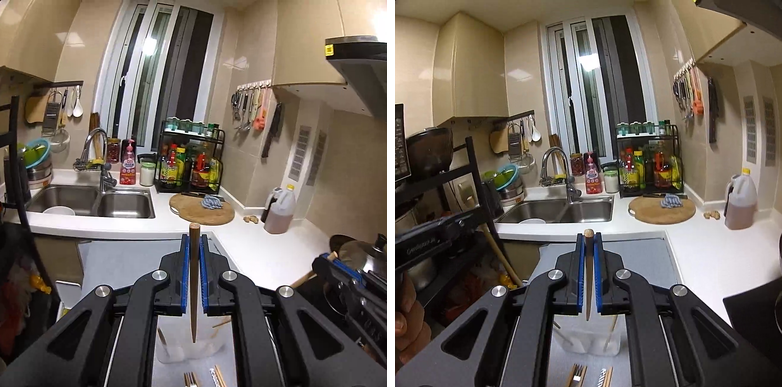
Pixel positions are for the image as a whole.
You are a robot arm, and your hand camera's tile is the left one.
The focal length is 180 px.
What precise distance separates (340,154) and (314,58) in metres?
0.511

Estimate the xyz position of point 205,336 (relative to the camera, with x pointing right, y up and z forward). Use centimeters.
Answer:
(2.9, -36.9, 36.7)

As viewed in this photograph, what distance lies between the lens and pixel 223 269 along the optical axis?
0.084m

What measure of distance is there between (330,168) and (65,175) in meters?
1.608

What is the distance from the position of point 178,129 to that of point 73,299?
1138mm

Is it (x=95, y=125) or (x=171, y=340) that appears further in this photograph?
(x=95, y=125)

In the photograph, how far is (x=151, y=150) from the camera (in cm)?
124.1

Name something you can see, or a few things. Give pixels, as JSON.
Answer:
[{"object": "steel double sink", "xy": [90, 200]}]

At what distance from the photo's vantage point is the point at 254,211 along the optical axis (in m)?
0.954

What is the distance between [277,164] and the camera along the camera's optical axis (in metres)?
0.893

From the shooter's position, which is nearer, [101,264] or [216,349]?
[216,349]

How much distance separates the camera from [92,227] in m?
0.643

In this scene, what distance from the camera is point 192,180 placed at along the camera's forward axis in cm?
115.1

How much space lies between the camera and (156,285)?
0.069 metres

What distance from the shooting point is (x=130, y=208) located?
3.444 ft

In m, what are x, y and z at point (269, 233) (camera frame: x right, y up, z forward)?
(0.383, -0.199, 0.844)

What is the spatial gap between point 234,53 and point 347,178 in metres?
1.108

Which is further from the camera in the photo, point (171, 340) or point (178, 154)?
point (178, 154)
